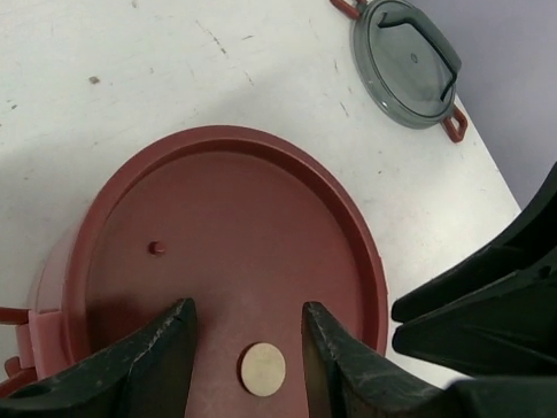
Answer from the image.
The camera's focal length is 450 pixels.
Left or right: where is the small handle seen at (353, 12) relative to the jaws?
right
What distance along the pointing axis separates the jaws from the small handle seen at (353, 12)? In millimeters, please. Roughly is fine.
395
